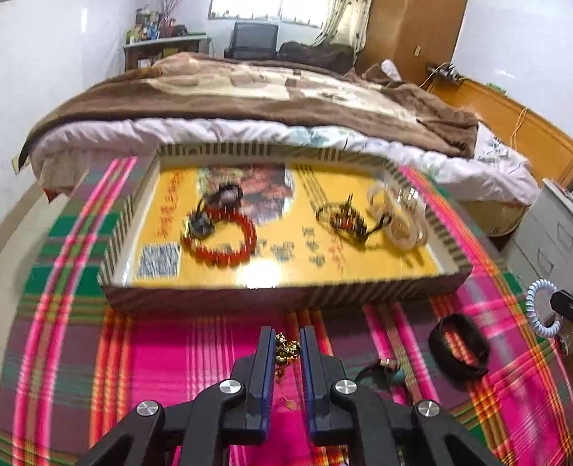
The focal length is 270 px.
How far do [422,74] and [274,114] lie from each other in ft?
6.032

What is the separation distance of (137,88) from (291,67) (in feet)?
4.412

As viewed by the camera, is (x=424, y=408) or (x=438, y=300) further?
(x=438, y=300)

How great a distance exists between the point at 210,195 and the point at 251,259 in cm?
9.1

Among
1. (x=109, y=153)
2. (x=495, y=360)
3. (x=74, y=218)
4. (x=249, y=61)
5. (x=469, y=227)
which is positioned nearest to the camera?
(x=495, y=360)

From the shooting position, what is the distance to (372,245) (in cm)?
26.9

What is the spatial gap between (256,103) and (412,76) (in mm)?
1724

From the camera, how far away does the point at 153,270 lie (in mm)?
206

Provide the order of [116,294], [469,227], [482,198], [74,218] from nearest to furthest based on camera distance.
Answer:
[116,294]
[74,218]
[469,227]
[482,198]

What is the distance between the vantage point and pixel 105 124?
52.1 cm

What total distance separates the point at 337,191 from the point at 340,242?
99mm

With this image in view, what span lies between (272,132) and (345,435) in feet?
2.079

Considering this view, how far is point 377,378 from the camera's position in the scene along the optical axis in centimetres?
16.6

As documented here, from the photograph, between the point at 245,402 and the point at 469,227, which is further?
the point at 469,227

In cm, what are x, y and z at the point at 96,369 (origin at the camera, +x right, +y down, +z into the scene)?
(-13.3, 8.9, 13.5)

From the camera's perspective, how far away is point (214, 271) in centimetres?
21.5

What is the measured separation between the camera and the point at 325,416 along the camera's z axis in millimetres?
60

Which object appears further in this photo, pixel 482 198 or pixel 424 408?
pixel 482 198

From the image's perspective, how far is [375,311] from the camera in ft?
0.694

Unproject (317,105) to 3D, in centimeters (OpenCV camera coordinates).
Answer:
(10.4, -44.5, 86.3)

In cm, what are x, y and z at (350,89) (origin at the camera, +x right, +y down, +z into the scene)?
(35.0, -80.8, 133.1)

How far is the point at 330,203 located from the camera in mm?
312

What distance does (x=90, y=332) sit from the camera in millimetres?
154
